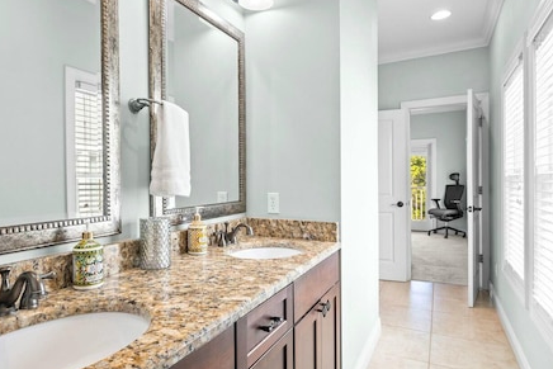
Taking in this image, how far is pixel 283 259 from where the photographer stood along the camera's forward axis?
4.83ft

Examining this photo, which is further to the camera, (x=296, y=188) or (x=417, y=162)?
(x=417, y=162)

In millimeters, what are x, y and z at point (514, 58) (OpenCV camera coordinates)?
(1605, -854, 2603)

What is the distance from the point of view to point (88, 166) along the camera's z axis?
1177 mm

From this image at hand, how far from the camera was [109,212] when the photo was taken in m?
1.24

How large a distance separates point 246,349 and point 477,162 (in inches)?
136

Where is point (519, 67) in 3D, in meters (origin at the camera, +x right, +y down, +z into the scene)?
(1.60, -0.77, 2.54)

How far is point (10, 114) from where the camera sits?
95cm

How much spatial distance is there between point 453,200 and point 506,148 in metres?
5.47

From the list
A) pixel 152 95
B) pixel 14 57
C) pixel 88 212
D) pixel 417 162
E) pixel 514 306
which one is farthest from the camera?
pixel 417 162

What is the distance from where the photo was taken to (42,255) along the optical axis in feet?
3.33

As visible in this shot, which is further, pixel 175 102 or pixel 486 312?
pixel 486 312

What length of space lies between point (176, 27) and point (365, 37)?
146cm

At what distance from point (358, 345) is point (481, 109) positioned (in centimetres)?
282

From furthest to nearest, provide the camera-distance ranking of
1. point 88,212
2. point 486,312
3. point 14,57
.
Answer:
point 486,312
point 88,212
point 14,57

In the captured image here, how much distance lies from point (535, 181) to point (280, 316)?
1712 millimetres

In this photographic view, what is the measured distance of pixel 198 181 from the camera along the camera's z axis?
1770 millimetres

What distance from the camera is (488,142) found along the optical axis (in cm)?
389

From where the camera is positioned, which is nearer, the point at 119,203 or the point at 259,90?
the point at 119,203

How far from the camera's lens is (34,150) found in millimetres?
1020

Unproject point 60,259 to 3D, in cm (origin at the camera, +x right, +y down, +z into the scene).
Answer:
(-65, 22, 104)

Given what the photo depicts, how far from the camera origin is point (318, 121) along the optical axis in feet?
6.40

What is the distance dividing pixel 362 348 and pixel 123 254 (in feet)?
5.64
